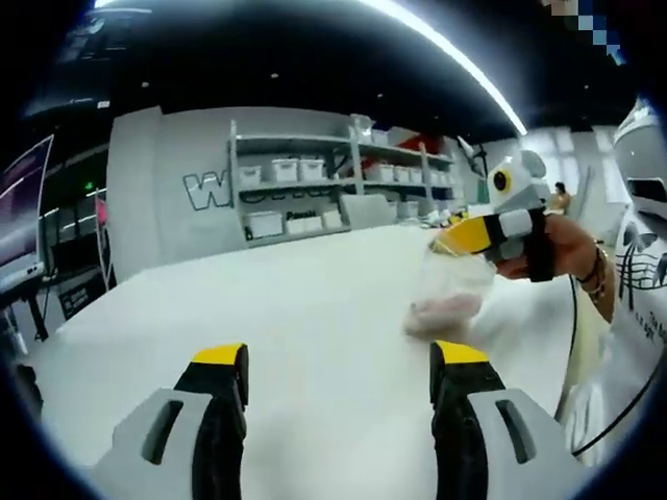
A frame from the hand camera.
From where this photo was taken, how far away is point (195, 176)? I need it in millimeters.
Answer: 2451 mm
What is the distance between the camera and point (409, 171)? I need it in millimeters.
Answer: 3407 mm
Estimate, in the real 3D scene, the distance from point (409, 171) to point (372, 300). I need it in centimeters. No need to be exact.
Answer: 360 cm
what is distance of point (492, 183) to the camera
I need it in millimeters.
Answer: 216 mm
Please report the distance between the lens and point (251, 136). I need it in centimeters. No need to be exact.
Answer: 219 cm
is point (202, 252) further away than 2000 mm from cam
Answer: Nope
